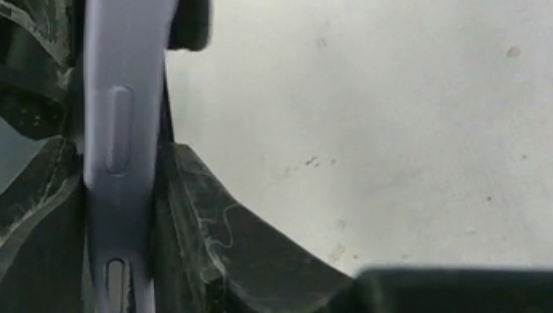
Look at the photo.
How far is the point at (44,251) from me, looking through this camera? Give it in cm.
8.3
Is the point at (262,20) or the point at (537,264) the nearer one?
point at (537,264)
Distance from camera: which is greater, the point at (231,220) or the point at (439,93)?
point at (439,93)
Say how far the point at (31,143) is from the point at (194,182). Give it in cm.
59.2
